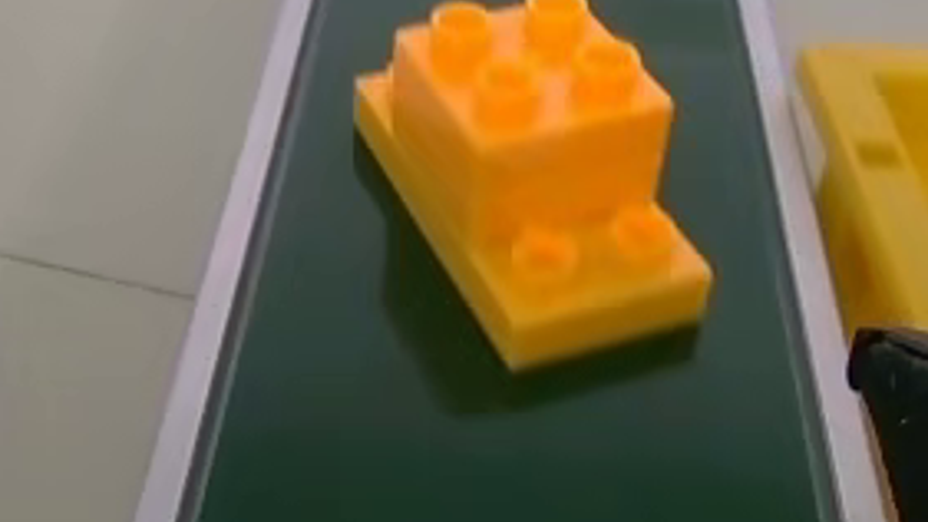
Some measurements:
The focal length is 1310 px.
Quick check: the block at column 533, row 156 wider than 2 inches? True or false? False.
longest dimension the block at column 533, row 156 The maximum extent of the block at column 533, row 156 is roughly 2.3 inches.
